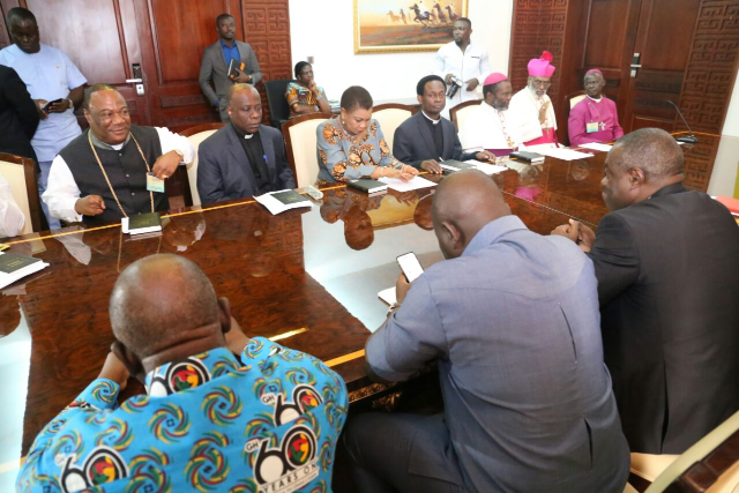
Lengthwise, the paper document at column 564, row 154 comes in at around one foot.
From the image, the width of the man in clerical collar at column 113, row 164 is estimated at two feet.
